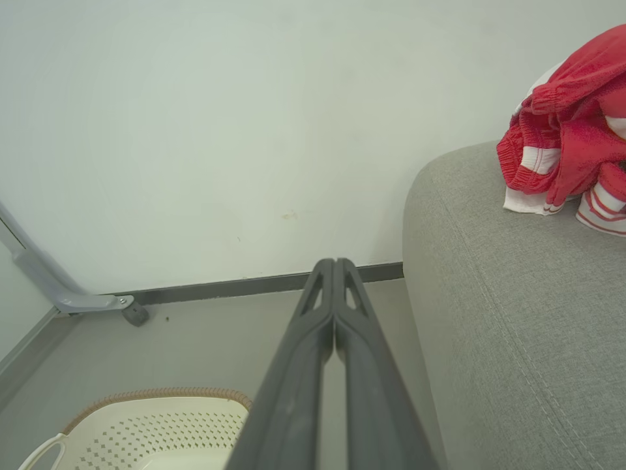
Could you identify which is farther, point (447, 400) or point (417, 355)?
point (417, 355)

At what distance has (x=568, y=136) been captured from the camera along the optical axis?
23.7cm

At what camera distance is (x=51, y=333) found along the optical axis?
0.835 metres

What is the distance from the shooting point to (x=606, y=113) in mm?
218

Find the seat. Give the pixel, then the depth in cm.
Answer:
(581, 340), 19.5 cm

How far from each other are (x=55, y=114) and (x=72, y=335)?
1.806 feet

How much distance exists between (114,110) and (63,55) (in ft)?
0.351

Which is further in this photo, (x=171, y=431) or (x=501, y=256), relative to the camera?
(x=171, y=431)

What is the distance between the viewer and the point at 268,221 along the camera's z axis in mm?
713

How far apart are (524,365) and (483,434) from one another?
6.8 centimetres

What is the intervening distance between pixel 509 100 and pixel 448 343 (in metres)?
0.444

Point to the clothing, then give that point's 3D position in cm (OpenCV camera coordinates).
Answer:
(621, 130), at (22.9, -7.9, 21.2)

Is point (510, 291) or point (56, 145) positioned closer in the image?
point (510, 291)

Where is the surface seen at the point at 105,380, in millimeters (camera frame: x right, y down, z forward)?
(-453, 318, 710)

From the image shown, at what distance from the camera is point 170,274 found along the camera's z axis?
0.832 meters

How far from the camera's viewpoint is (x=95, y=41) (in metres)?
0.561

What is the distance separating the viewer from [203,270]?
813 millimetres

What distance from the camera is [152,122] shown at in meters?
0.625

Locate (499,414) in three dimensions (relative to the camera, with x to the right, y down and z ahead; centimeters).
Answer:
(13.9, 13.4, 21.2)
